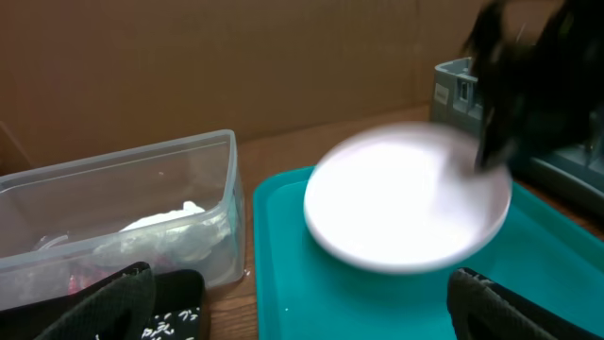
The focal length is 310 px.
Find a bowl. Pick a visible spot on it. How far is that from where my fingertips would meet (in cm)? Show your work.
Where the fingertips would meet: pixel (299, 279), depth ~ 9.5 cm
Bowl: pixel (406, 212), depth ~ 31.8 cm
Ahead = object depth - fingertip depth = 31.8 - 9.5 = 22.3 cm
Right of the fingertips ~ 10.8 cm
Down from the fingertips ~ 0.9 cm
Total distance = sqrt(ahead**2 + right**2 + down**2) = sqrt(22.3**2 + 10.8**2 + 0.9**2) = 24.8 cm
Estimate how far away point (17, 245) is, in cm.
39.1
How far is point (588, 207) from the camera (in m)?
0.308
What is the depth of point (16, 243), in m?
0.390
